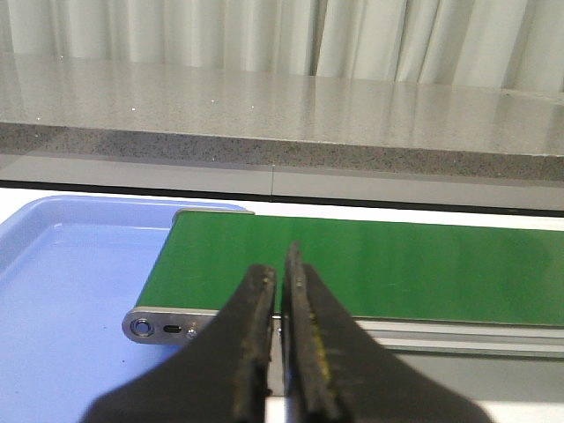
From the viewpoint of this photo, the point at x=73, y=115 is 0.63 m away.
distance from the point at x=77, y=293 to the point at x=475, y=299 is roughly 0.35 m
In camera coordinates, the point at x=230, y=247 has a depth of 0.38 m.
The point at x=225, y=226 sits 0.41 m from the camera.
